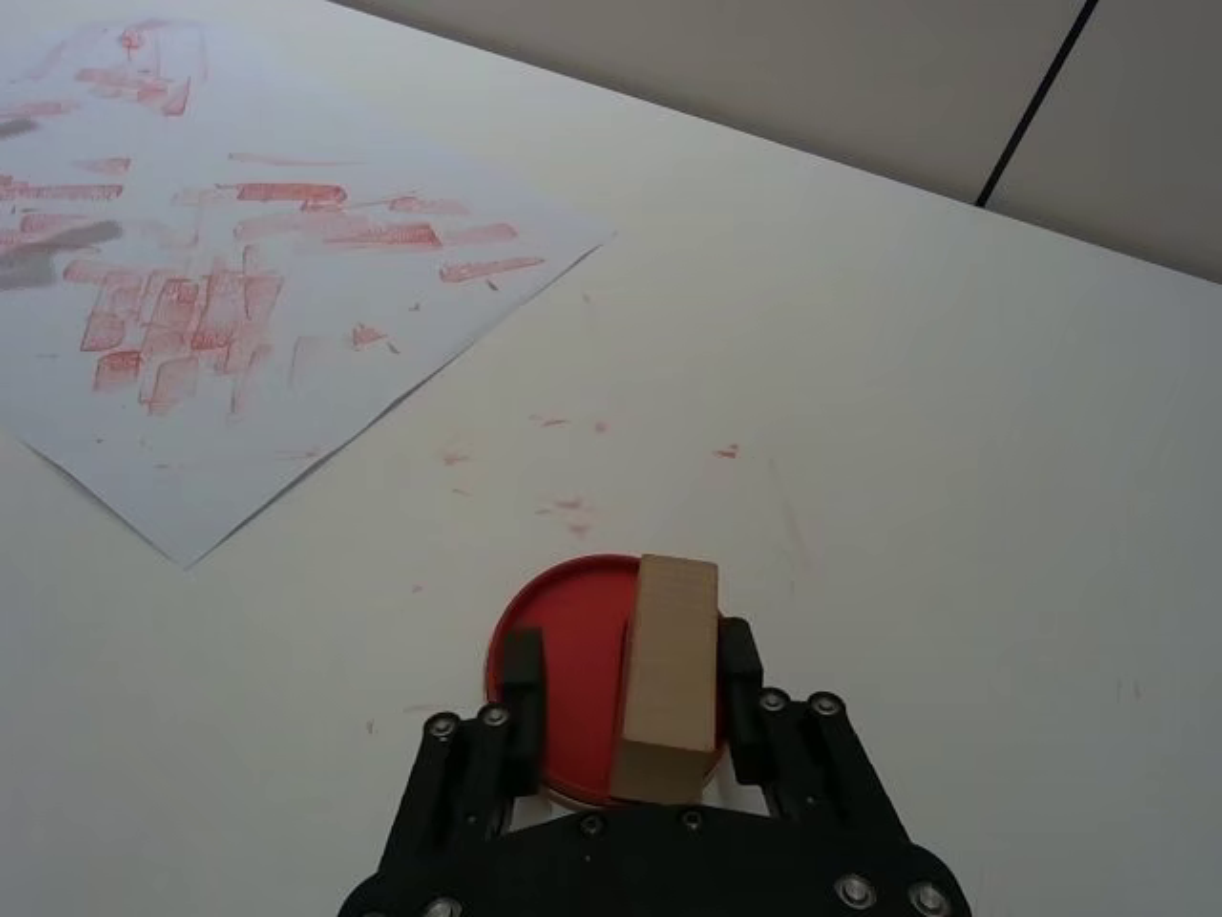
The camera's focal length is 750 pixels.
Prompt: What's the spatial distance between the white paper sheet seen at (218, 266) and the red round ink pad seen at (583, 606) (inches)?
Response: 7.7in.

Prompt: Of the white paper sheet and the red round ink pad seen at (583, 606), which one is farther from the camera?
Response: The white paper sheet.

